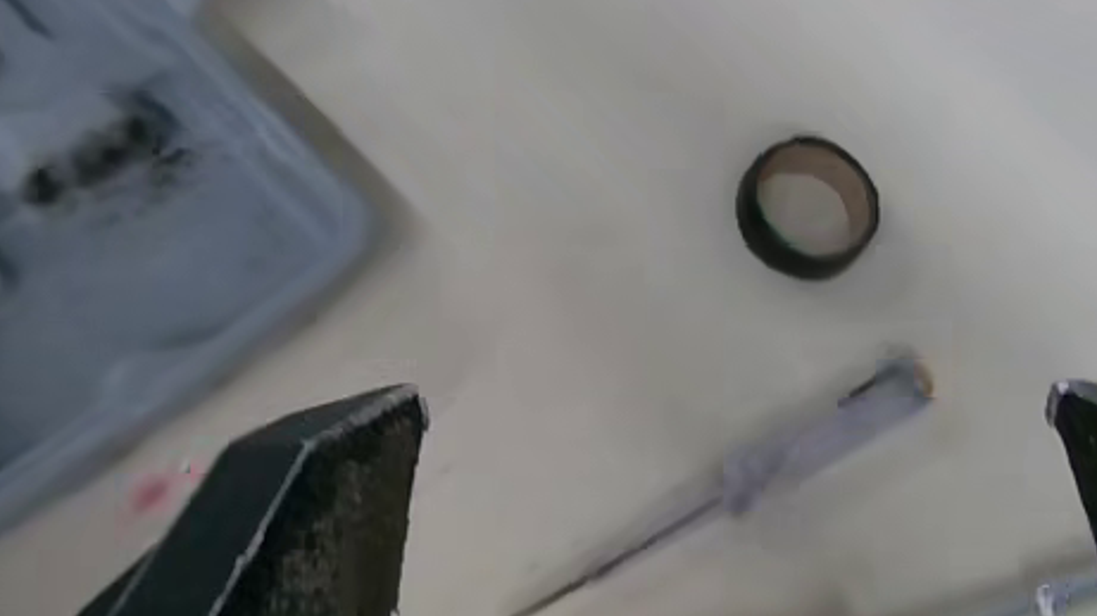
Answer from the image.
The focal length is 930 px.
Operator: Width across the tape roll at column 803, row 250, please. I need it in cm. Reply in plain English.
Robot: My estimate is 3.9cm.
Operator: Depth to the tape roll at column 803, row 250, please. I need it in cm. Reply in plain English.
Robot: Close to 26.3cm.
